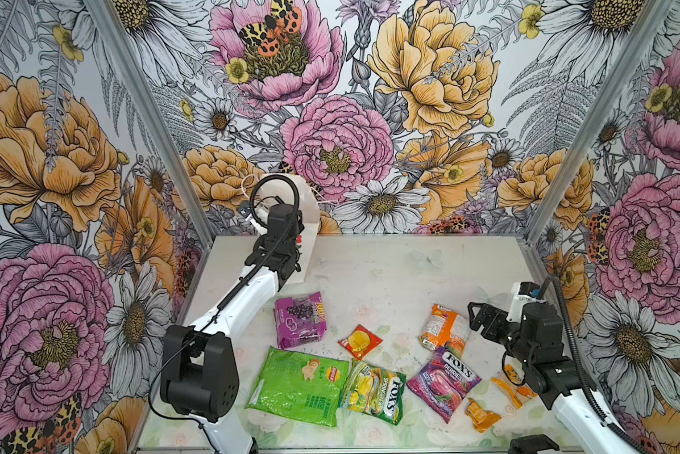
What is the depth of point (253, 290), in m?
0.57
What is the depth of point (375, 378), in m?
0.87
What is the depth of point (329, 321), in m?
1.00
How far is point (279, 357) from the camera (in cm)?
90.9
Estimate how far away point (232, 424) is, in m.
0.57
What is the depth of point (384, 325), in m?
0.99
